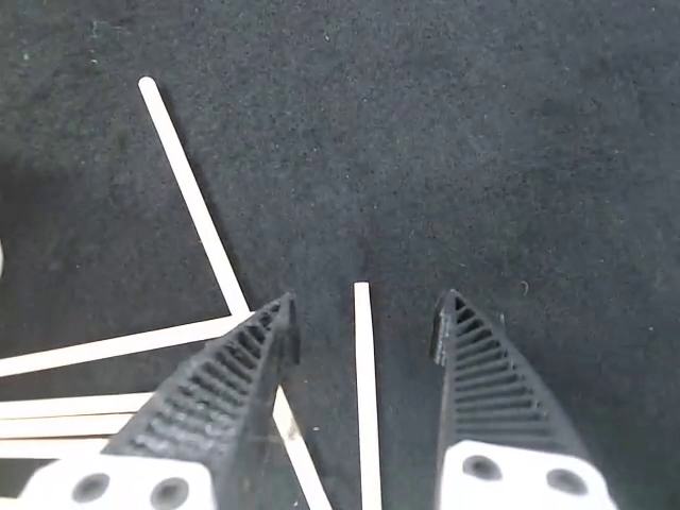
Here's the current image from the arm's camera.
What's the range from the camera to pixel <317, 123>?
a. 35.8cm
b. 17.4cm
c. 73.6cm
b
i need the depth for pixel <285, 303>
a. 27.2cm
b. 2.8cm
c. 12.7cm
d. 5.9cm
c
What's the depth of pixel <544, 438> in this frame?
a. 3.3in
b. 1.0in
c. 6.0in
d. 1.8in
a
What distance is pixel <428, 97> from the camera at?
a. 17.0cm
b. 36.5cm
a
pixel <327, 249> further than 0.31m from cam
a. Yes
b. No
b
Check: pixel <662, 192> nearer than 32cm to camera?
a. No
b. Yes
b
